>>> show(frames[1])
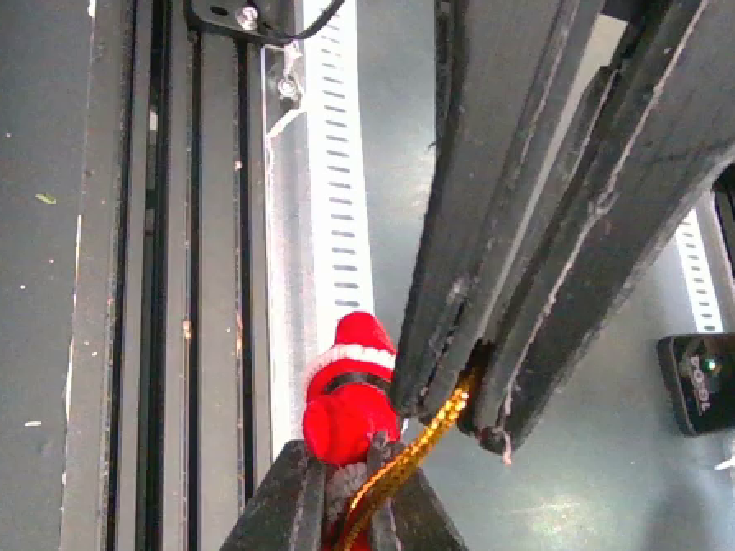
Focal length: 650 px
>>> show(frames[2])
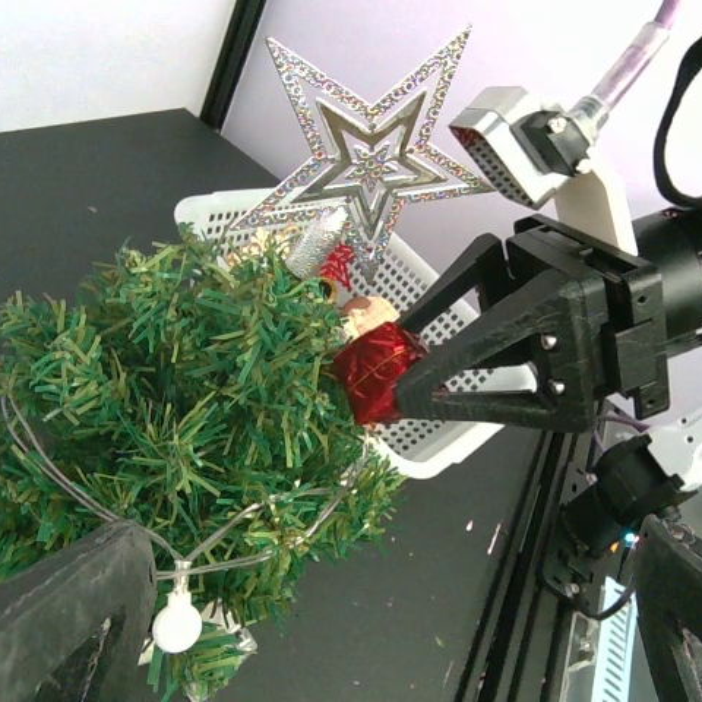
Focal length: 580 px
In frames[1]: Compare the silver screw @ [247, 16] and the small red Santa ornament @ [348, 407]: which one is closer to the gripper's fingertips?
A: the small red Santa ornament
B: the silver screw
A
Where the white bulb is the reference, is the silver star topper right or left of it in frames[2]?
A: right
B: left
A
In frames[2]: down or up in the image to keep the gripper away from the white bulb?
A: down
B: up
B
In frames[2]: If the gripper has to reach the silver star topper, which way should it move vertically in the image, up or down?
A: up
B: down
A
